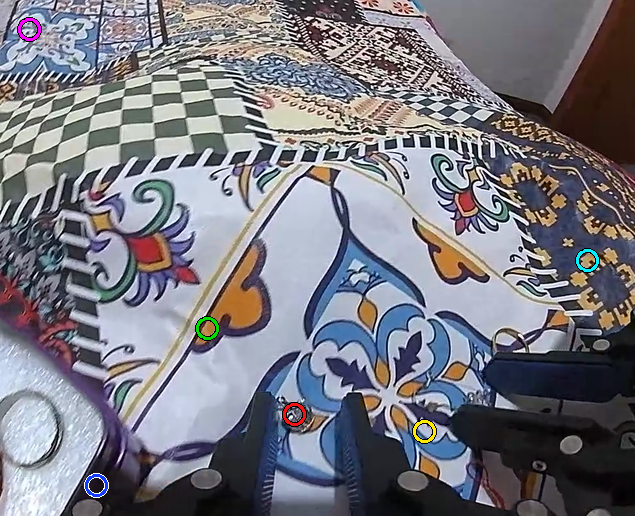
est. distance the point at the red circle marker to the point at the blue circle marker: 2.6 in.
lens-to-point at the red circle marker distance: 4.7 in.
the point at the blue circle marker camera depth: 2.7 in.
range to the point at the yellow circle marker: 4.9 in.
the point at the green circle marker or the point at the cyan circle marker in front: The point at the green circle marker.
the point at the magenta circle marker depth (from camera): 12.2 in.
